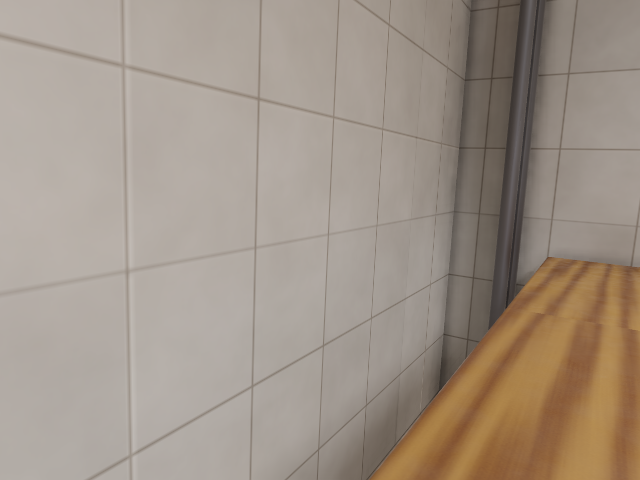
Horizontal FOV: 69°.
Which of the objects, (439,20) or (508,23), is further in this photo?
(508,23)

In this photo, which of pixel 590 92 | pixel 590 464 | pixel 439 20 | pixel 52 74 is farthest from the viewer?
pixel 590 92

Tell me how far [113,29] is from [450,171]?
1.12 meters

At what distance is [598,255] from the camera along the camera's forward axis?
50.14 inches

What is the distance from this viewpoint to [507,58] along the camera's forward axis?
134.2 centimetres

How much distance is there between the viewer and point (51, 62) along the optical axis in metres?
0.38

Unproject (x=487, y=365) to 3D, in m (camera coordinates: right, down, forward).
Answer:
(0.189, 0.142, 0.526)

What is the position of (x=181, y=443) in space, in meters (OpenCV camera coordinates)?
(-0.166, 0.244, 0.559)

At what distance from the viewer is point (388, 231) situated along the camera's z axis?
3.388ft

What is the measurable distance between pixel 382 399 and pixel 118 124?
90.3 centimetres

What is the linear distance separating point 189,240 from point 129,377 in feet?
0.52

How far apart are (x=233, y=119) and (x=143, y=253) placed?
20.1 centimetres

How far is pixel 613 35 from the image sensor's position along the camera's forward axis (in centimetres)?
120.6

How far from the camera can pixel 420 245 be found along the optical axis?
1.23 meters

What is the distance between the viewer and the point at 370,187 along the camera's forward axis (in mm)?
929

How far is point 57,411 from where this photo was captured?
42.1cm

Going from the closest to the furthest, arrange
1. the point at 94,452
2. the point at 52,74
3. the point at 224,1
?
the point at 52,74
the point at 94,452
the point at 224,1

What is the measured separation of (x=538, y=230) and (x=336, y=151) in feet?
2.71

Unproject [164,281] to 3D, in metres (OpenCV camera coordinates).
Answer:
(-0.170, 0.045, 0.509)

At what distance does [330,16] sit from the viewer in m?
0.73

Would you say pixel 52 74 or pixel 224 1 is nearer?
pixel 52 74

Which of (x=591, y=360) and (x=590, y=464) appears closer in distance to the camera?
(x=590, y=464)

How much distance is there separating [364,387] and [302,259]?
41.7 cm
